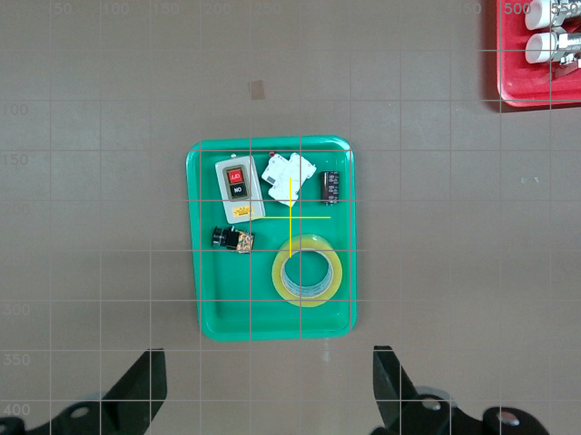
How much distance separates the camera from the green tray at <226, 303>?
Looks like 612 millimetres.

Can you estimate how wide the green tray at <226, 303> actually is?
About 264 millimetres.

